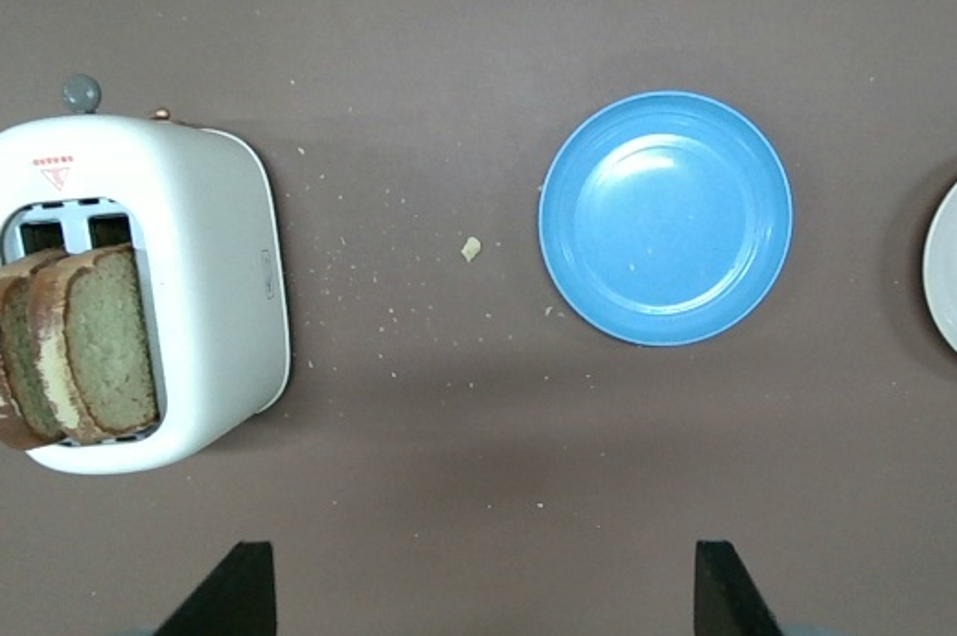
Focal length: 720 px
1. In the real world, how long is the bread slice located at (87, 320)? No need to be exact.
~10 cm
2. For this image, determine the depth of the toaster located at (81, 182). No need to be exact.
~42 cm
